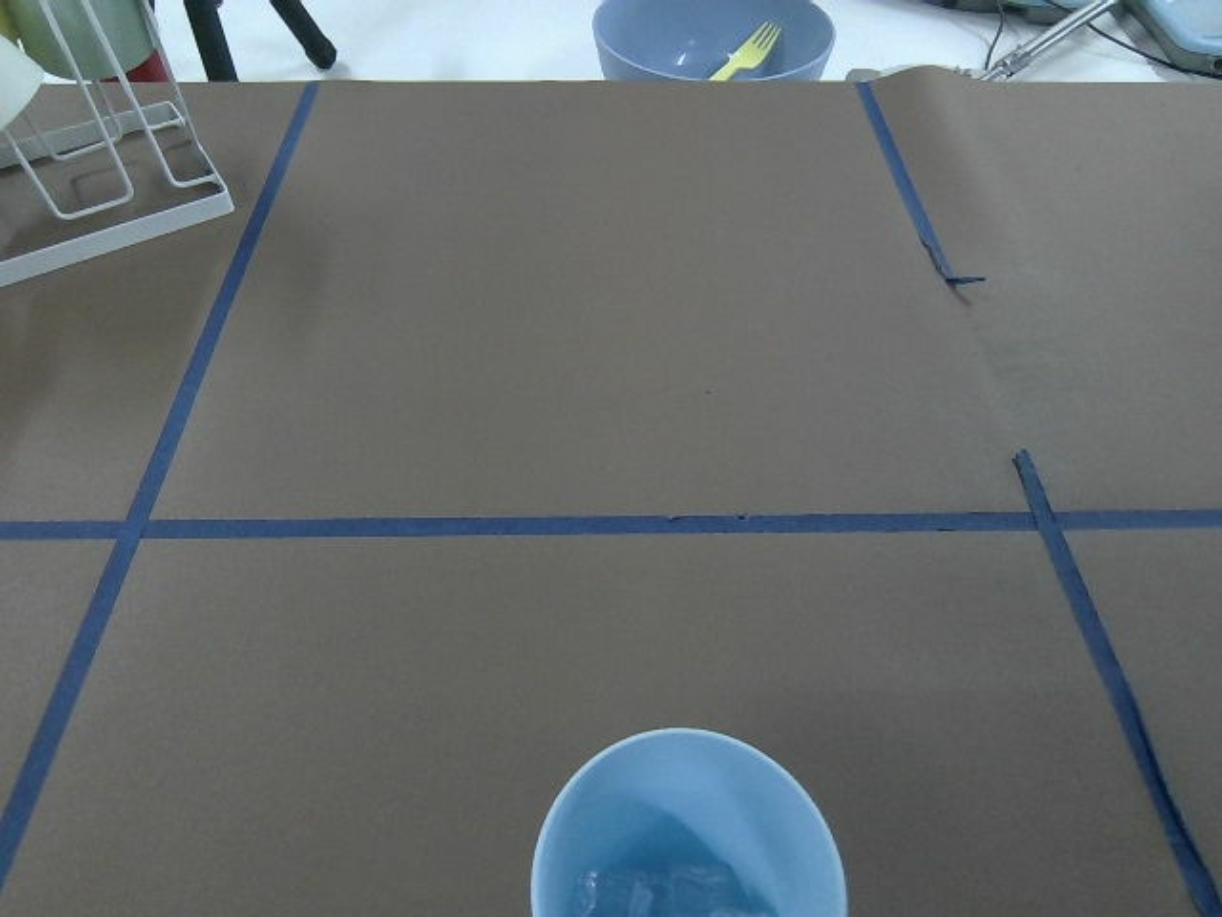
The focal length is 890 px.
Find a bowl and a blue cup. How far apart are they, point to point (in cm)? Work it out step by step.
Bowl: pixel (652, 39), depth ≈ 76.9 cm
Blue cup: pixel (669, 797), depth ≈ 26.1 cm
Gap across the image ≈ 46.6 cm
Depth gap = 76.9 - 26.1 = 50.8 cm
Straight-line distance = √(gap across the image² + depth gap²) = √(46.6² + 50.8²) = 68.9 cm
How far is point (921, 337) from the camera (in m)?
0.47
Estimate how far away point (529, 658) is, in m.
0.35
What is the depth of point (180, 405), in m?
0.43
